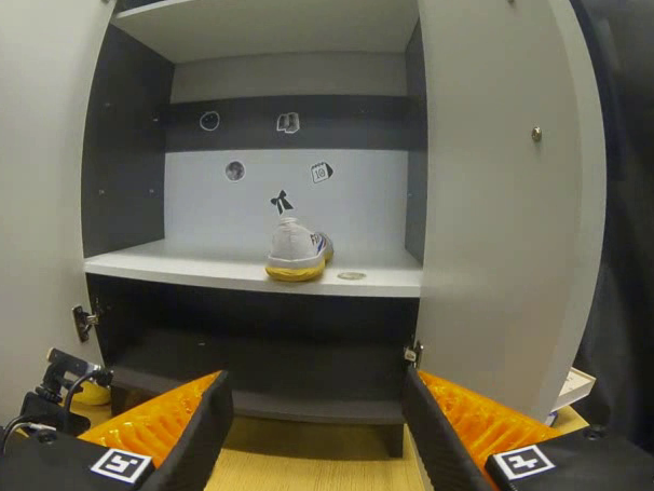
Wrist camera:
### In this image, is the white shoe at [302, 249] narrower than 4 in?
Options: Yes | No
Yes

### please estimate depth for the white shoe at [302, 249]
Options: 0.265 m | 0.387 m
0.387 m

